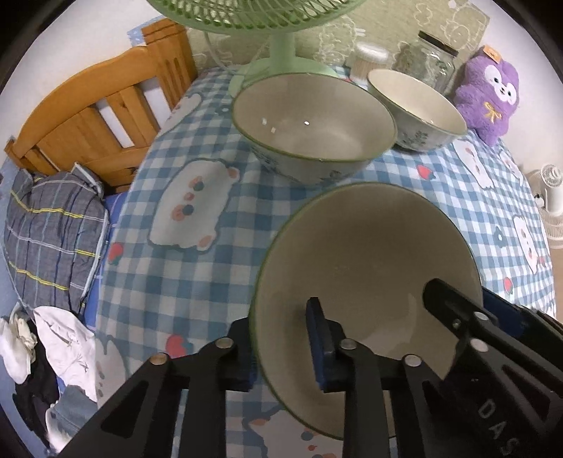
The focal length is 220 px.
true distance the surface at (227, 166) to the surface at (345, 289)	15.4 centimeters
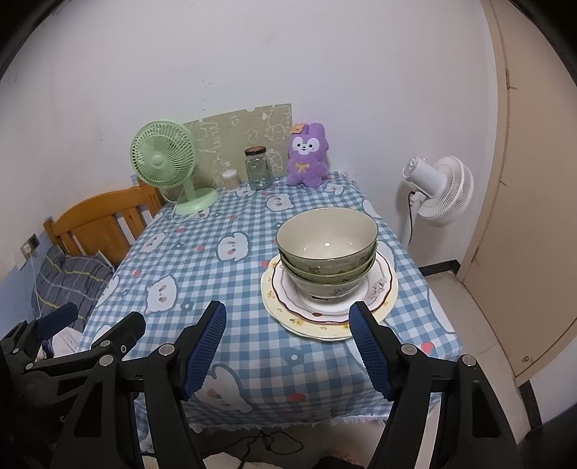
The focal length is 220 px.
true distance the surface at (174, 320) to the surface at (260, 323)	16.0 centimeters
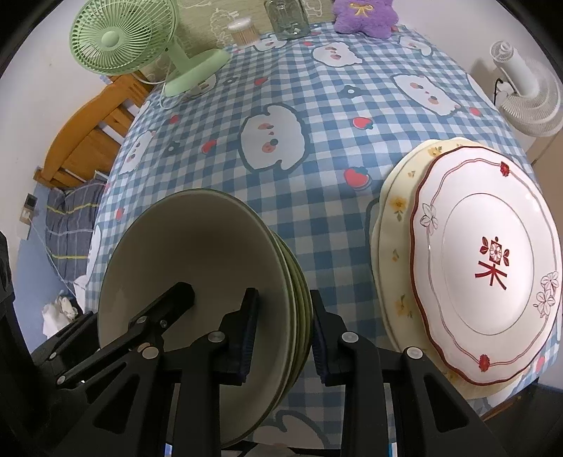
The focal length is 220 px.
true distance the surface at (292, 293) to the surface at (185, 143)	27.9 centimeters
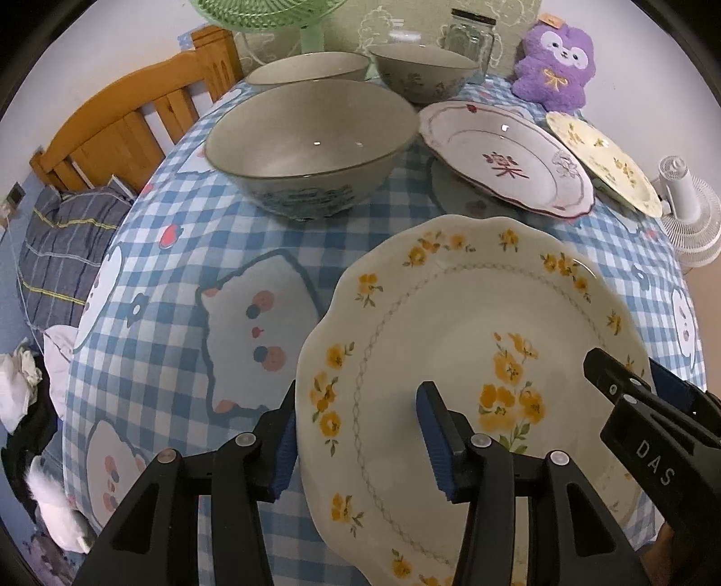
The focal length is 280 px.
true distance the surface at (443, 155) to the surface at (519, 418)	17.8 centimeters
